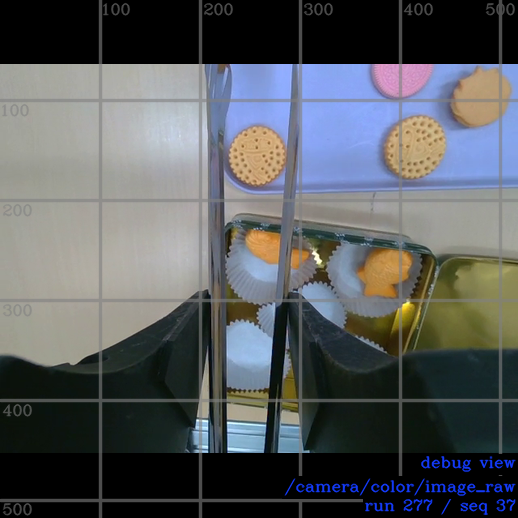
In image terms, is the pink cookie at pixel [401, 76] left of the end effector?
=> nope
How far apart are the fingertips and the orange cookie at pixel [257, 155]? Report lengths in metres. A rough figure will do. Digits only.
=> 0.15
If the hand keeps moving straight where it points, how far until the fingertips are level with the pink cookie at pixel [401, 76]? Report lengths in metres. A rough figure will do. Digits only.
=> 0.18
